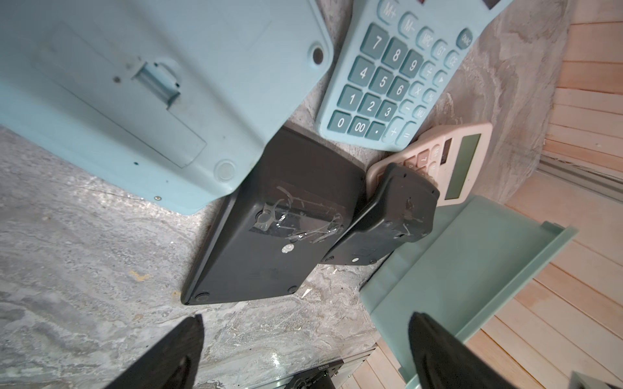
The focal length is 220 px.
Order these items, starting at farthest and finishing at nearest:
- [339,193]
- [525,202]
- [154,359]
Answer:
[525,202]
[339,193]
[154,359]

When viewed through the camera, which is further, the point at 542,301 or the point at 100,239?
the point at 542,301

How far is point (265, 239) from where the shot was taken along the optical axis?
0.586 ft

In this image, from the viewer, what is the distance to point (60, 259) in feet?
0.440

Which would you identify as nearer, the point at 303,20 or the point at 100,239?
the point at 303,20

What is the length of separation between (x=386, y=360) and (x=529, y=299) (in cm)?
43.9

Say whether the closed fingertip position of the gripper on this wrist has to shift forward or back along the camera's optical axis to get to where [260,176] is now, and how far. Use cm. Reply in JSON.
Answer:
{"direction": "forward", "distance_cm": 5.1}

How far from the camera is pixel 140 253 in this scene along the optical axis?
0.158m

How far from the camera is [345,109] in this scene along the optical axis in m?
0.162

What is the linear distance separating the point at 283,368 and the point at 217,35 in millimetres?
492

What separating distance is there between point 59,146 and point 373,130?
0.190 m

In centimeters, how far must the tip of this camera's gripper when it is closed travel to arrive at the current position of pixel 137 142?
10.7

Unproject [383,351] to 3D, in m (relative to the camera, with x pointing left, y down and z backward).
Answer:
(-0.265, 0.486, -0.743)

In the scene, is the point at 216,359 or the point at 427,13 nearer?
the point at 427,13

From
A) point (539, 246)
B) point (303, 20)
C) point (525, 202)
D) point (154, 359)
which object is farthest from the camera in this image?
point (525, 202)

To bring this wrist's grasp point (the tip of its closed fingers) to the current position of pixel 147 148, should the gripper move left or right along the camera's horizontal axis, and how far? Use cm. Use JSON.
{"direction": "left", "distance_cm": 7.5}

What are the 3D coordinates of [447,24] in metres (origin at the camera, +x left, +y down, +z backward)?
(-0.102, -0.117, -0.156)

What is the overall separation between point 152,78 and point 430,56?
0.185 metres

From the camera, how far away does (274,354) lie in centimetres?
36.4

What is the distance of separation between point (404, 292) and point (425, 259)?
59mm

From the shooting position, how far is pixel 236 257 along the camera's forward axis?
0.179 meters

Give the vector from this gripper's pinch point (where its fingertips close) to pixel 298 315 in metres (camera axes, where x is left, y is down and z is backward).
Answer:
(0.011, 0.116, -0.239)

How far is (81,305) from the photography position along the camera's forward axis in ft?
0.511

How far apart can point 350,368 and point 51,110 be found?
89.3cm

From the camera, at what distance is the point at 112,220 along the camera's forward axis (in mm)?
137

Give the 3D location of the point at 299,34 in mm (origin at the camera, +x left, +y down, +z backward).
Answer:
(4, -83, -118)

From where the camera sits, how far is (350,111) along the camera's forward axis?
16.7 cm
